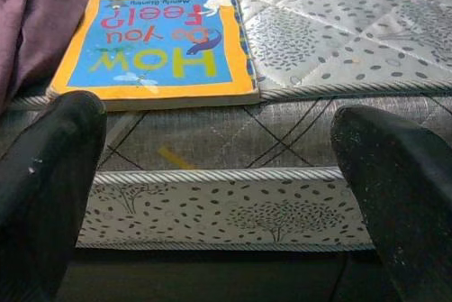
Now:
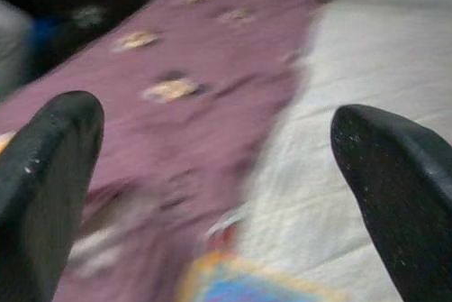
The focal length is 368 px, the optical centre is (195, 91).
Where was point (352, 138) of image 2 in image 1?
on the gripper
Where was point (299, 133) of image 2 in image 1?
out of view
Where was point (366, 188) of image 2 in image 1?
on the gripper
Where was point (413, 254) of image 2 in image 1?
on the gripper
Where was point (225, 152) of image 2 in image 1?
out of view
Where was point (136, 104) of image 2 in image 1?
out of view
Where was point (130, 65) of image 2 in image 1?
out of view
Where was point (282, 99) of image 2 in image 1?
out of view
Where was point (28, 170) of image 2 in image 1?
on the gripper
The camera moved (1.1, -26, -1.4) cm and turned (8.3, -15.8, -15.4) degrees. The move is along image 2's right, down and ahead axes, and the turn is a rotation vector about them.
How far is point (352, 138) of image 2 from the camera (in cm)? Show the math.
Same point in image 1: it moves with the camera, so can't triangulate
Depth ≈ 9.1 cm
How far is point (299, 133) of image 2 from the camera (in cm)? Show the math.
Same point in image 1: out of view, so can't triangulate
Depth ≈ 68.7 cm
